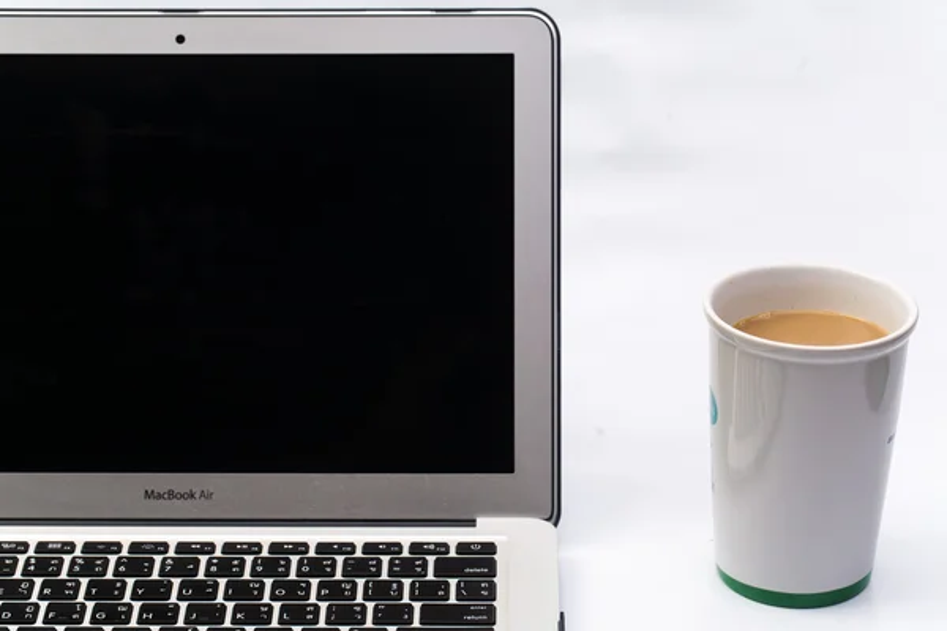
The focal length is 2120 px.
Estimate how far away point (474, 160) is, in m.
0.88
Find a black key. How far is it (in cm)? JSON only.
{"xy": [458, 614], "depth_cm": 84.8}
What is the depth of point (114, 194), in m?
0.89
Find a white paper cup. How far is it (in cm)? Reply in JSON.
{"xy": [802, 436], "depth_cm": 84.8}
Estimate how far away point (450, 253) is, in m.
0.88
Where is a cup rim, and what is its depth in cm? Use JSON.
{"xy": [804, 347], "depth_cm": 82.9}
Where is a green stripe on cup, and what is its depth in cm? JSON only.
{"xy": [796, 597], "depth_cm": 88.9}
